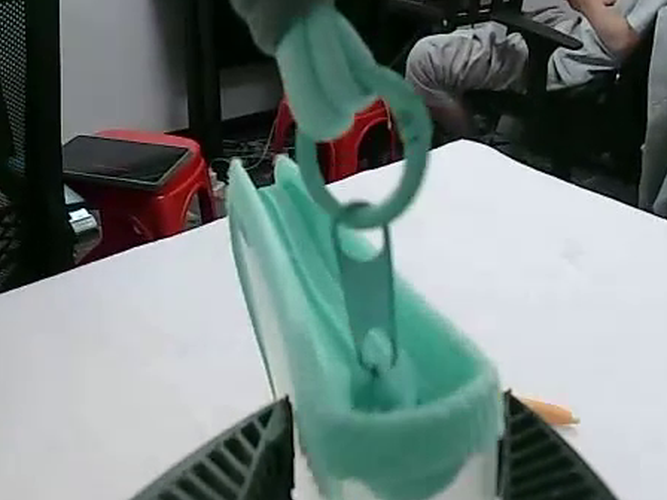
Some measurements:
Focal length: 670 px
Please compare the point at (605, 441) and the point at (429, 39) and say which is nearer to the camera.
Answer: the point at (605, 441)
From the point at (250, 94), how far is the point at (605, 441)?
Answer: 88.6 inches
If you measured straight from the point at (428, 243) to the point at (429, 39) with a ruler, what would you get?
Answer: 64.9 inches
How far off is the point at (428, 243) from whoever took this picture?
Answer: 22.2 inches
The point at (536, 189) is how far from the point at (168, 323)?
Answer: 15.7 inches
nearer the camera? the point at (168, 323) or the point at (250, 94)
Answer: the point at (168, 323)
